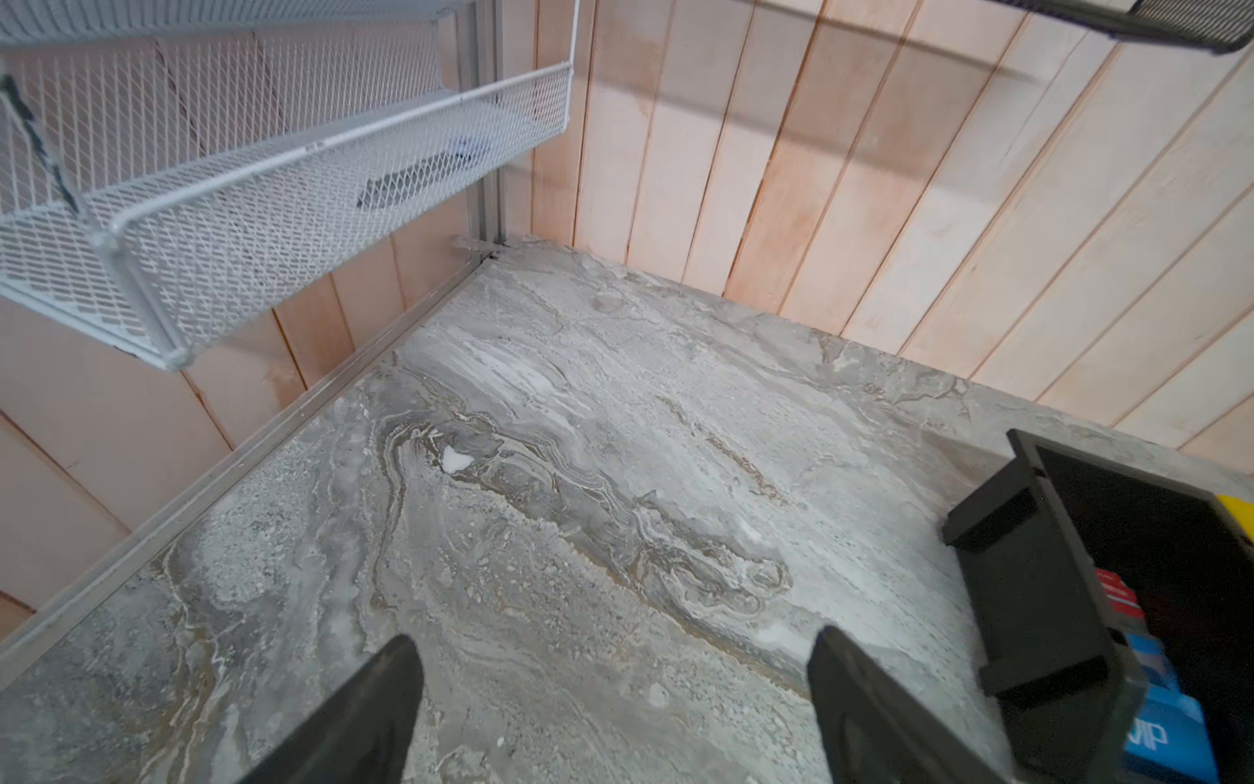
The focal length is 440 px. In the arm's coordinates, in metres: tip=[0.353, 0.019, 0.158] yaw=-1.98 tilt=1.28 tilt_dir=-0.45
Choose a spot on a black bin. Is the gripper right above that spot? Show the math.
Black bin: at (1064, 638)
Where the gripper would land: (558, 783)
Error right in the image ~ 0.229 m
Error up in the image ~ 0.044 m
Image right, in the arm's axes = (cos(yaw), sin(yaw)) = (cos(-1.98), sin(-1.98)) = (-0.398, -0.917)
Image up, in the arm's axes = (-sin(yaw), cos(yaw)) = (0.917, -0.398)
Move = error right * image right + error up * image up = 0.229 * (-0.398, -0.917) + 0.044 * (0.917, -0.398) = (-0.051, -0.228) m
Goal = tip + move = (0.353, 0.019) + (-0.051, -0.228) = (0.302, -0.209) m
Distance to move = sqrt((-0.051)**2 + (-0.228)**2) = 0.234 m
Lined up (within 0.02 m)? 0.234 >= 0.02, so no
